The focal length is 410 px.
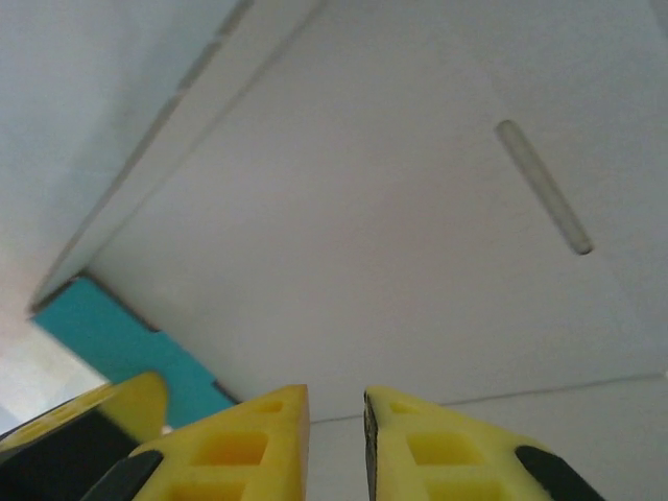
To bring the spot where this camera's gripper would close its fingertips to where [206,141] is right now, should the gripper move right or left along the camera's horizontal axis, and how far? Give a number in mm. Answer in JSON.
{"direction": "left", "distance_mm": 39}

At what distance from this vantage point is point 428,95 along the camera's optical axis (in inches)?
3.65

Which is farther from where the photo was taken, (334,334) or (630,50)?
(334,334)

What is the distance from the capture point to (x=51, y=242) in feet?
0.65

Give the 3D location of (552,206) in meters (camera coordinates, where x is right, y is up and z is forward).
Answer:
(0.053, 0.011, 0.097)

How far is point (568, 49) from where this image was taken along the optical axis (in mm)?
78

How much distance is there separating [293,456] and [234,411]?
0.02 meters

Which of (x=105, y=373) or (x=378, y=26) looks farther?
(x=105, y=373)

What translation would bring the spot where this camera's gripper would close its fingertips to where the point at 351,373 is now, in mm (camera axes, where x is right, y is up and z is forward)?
(8, -15, 77)

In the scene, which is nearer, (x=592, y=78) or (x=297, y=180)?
(x=592, y=78)

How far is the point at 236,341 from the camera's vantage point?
7.44 inches

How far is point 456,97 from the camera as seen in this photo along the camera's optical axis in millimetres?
91

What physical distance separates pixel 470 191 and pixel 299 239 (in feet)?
0.19

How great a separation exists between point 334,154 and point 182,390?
16.2cm

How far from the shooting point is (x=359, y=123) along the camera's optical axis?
0.10 m

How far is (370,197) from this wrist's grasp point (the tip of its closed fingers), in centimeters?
5.6

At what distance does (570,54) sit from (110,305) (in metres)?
0.20

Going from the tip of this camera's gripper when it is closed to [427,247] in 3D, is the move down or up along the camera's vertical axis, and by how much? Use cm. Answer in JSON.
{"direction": "up", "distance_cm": 3.6}

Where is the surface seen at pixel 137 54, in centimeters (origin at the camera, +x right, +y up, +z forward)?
(-5.4, 5.6, 11.5)

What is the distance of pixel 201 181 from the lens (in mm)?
135

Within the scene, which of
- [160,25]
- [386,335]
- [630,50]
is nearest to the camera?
[630,50]

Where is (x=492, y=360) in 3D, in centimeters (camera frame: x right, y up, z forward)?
(5.4, -3.6, 13.5)

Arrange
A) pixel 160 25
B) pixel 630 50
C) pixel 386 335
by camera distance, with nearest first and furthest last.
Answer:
1. pixel 630 50
2. pixel 160 25
3. pixel 386 335

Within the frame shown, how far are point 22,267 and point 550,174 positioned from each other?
262 mm

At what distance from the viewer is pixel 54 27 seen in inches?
4.73

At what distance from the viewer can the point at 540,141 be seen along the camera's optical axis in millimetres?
90

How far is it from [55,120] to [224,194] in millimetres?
69
